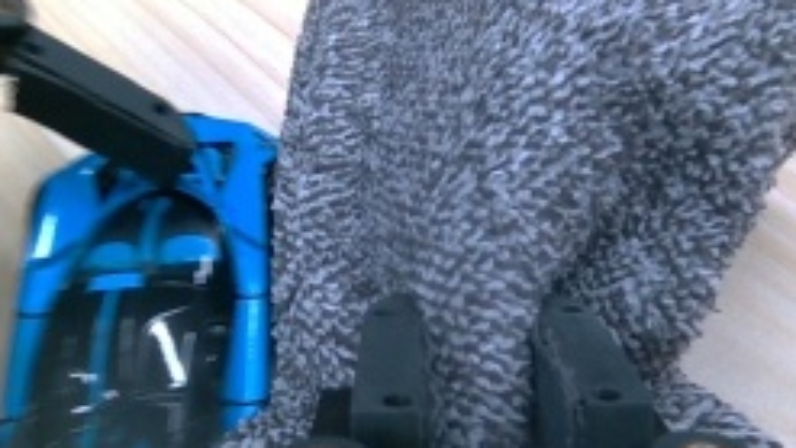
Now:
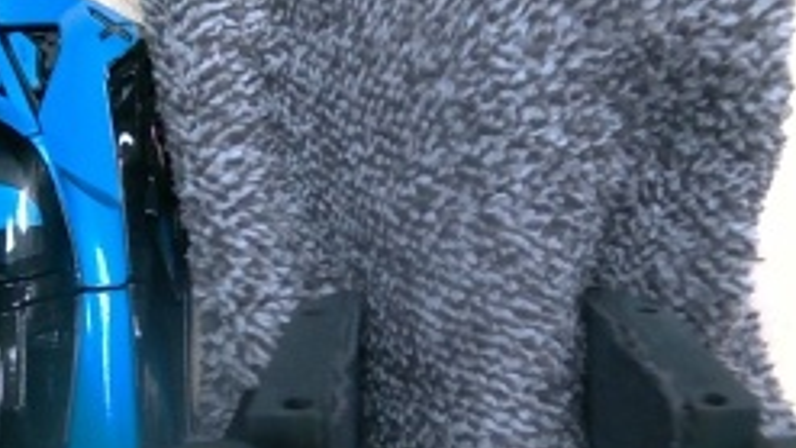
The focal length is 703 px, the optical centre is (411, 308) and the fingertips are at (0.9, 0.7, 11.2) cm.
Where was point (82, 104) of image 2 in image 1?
[246, 188]
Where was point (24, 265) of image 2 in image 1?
[207, 283]
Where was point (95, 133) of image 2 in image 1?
[252, 205]
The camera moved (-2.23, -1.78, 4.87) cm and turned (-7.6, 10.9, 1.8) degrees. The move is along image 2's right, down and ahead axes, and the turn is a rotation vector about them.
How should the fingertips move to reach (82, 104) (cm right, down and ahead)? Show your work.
Same point in image 1: (246, 188)
Lens distortion: small, but there's too little parallax to triangulate reliably
Depth ≈ 10.3 cm
Right of the camera = (x − centre x) × depth / focal length = (82 − 411) × 10.3 / 703 = -4.8 cm
Down from the camera = (y − centre y) × depth / focal length = (104 − 308) × 10.3 / 703 = -3.0 cm
Offset = (right, down, depth) − fingertips = (-4.8, -3.0, 10.3) − (0.9, 0.7, 11.2) = (-5.7, -3.7, -0.9) cm
Between the fingers? no
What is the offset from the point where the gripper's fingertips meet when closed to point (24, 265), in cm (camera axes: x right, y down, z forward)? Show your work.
Same point in image 1: (207, 283)
Lens distortion: small
Corrected for the turn = (207, 283) rotated by (7.6, -10.9, -1.8) degrees = (45, 192)
Parallax in y = 192 − 265 = -73 px
Pixels from centre = 192 − 308 = -116 px
Depth = (focal length × move down − pixels from centre × move ahead) / parallax = (703 × (-1.78) − (-116) × 4.87) / (-73) = (-1251.34 − (-564.92)) / (-73) = -686.42 / (-73) = 9.4 cm
Right of the camera = (x − centre x) × depth / focal length = (24 − 411) × 9.4 / 703 = -5.2 cm
Down from the camera = (y − centre y) × depth / focal length = (265 − 308) × 9.4 / 703 = -0.6 cm
Offset = (right, down, depth) − fingertips = (-5.2, -0.6, 9.4) − (0.9, 0.7, 11.2) = (-6.1, -1.3, -1.8) cm
Between the fingers? no
